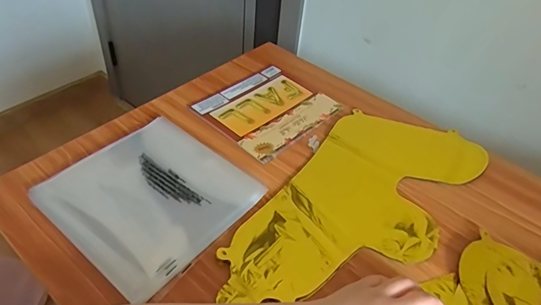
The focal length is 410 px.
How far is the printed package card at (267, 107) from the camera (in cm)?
66.2
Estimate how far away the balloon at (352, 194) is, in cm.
52.7
